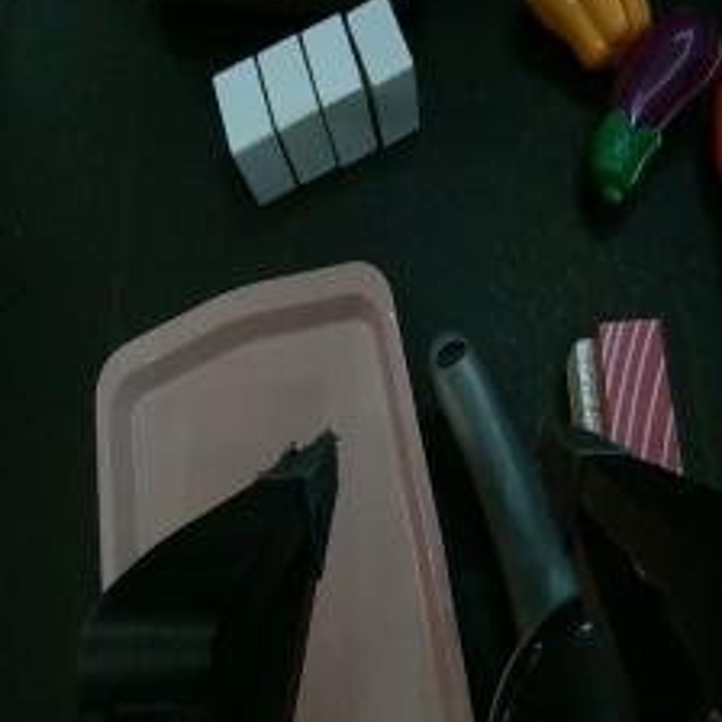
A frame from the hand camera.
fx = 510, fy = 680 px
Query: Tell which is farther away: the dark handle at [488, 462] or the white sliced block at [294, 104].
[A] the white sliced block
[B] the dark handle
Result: [A] the white sliced block
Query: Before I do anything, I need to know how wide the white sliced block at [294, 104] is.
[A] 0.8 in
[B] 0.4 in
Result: [A] 0.8 in
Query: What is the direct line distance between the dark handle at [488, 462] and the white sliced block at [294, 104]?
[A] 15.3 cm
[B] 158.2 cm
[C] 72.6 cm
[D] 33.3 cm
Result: [A] 15.3 cm
